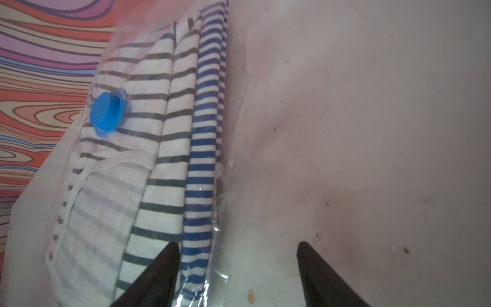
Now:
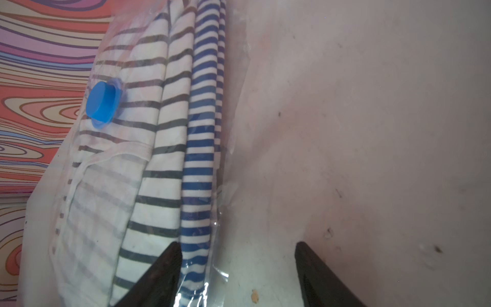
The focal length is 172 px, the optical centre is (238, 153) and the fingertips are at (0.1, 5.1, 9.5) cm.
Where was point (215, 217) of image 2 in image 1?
[215, 223]
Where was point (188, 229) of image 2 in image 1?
[190, 234]
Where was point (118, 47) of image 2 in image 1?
[122, 60]
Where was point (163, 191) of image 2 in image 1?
[167, 198]
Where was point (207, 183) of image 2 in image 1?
[208, 191]
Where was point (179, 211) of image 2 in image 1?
[182, 217]
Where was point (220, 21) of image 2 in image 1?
[222, 43]
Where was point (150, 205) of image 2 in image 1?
[154, 211]
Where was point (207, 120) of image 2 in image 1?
[209, 134]
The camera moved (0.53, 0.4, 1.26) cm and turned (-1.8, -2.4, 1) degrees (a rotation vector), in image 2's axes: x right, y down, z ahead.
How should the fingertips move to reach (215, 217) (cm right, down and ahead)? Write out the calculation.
Same point in image 1: (215, 223)
Lens distortion: small
Without the rotation = (215, 223) rotated by (1.8, 2.4, -1) degrees = (224, 217)
Disparity in x = 224 - 215 = 9 px, too small to triangulate
Estimated depth ≈ 13.1 cm
Right of the camera ≈ -1.7 cm
Down from the camera ≈ 4.6 cm
From the fingertips = (right, down, depth) - fingertips = (-1.7, 4.6, 13.1) - (0.1, 5.1, 9.5) = (-1.8, -0.5, 3.6) cm
Between the fingers? no
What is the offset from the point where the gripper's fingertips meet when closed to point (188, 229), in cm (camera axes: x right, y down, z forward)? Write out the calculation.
Same point in image 1: (190, 234)
Lens distortion: small
Without the rotation = (190, 234) rotated by (1.8, 2.4, -1) degrees = (200, 227)
Disparity in x = 200 - 188 = 12 px
Pixels from centre = 200 - 238 = -38 px
Depth = (focal length × move right - pixels from centre × move ahead) / disparity = (172 × 0.53 - (-38) × 1.26) / 12 = (91.16 - (-47.88)) / 12 = 139.04 / 12 = 11.6 cm
Right of the camera ≈ -3.4 cm
Down from the camera ≈ 4.8 cm
From the fingertips = (right, down, depth) - fingertips = (-3.4, 4.8, 11.6) - (0.1, 5.1, 9.5) = (-3.5, -0.3, 2.1) cm
Between the fingers? no
